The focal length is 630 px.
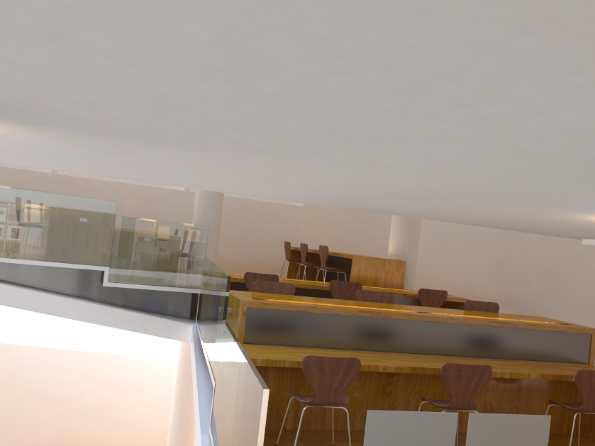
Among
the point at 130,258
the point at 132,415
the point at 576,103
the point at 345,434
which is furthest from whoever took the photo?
the point at 132,415

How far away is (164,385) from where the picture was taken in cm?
1109

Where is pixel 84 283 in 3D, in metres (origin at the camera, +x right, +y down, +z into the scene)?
(-2.48, 0.70, 7.38)

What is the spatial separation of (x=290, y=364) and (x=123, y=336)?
760 centimetres

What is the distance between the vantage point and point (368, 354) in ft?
15.3

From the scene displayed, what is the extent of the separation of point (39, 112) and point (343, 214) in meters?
11.0

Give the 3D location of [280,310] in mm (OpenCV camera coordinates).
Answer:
(-125, 651, 4648)

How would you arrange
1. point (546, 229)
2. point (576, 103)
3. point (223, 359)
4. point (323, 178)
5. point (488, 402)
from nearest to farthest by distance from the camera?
point (576, 103), point (323, 178), point (546, 229), point (223, 359), point (488, 402)

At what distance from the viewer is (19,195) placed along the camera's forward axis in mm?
6921

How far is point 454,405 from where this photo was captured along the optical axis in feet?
13.7

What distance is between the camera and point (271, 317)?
4632mm

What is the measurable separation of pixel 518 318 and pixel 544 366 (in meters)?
0.66

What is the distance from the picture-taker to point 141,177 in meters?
2.33

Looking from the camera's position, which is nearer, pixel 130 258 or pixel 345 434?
pixel 345 434

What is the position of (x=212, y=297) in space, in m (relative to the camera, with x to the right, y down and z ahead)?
(-0.76, 0.67, 5.66)

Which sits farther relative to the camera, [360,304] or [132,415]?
[132,415]

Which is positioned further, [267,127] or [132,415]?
[132,415]

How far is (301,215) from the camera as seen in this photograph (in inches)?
464

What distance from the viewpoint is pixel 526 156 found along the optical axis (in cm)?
98

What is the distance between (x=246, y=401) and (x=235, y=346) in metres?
0.69

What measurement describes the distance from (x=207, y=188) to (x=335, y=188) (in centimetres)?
79

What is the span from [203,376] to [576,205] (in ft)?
15.4

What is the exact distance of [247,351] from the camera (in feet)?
14.0
